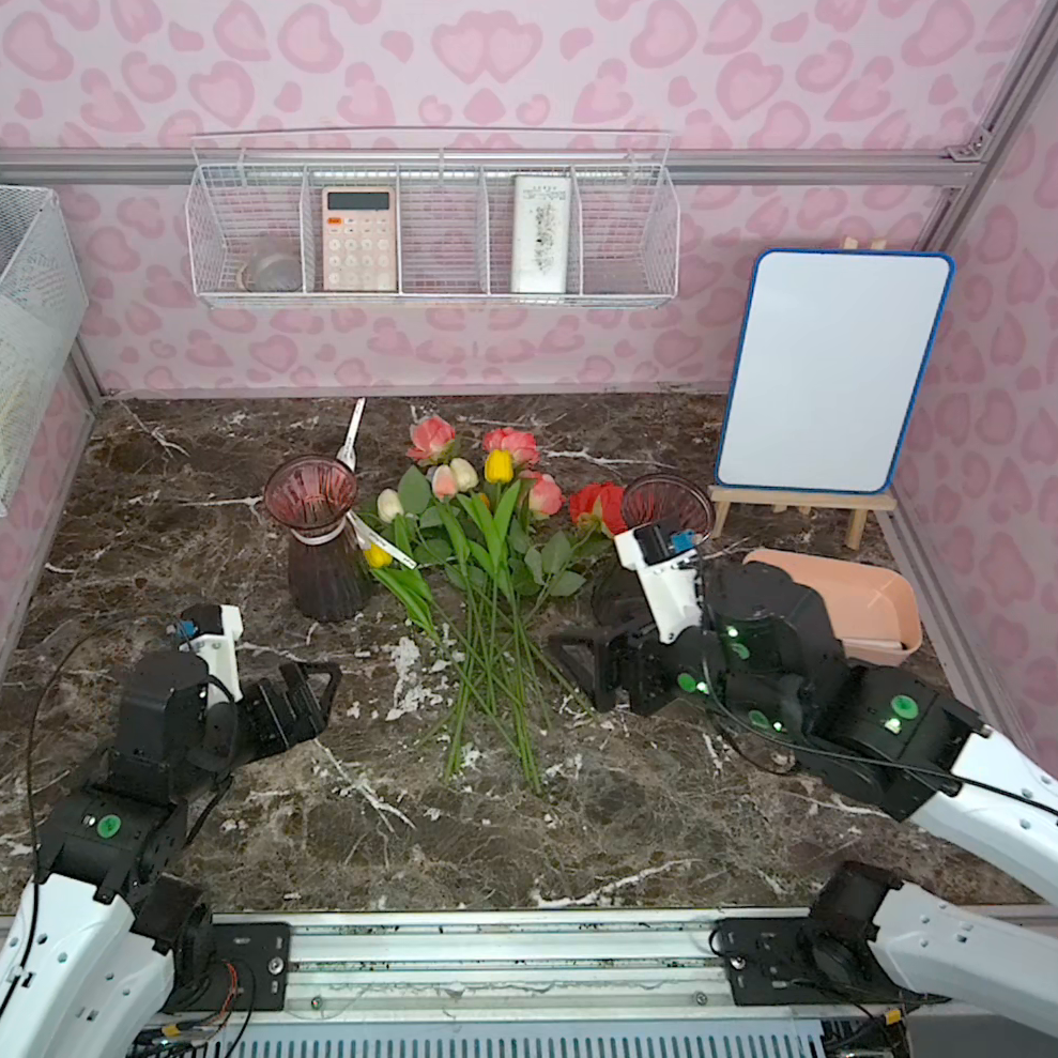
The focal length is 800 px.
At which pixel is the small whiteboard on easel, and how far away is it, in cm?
(822, 409), 95.6 cm
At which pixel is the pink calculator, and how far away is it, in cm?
(358, 223), 95.8 cm
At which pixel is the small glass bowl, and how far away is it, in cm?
(279, 272), 96.9 cm
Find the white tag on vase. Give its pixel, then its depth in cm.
(382, 545), 94.9 cm
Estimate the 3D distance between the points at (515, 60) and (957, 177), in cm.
55.7
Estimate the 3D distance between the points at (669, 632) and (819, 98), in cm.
68.7
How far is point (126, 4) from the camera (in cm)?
85.4
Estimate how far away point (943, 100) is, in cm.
93.2
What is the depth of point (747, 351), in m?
0.931
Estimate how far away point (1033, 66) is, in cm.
86.8
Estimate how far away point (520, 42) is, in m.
0.887
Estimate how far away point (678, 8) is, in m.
0.863
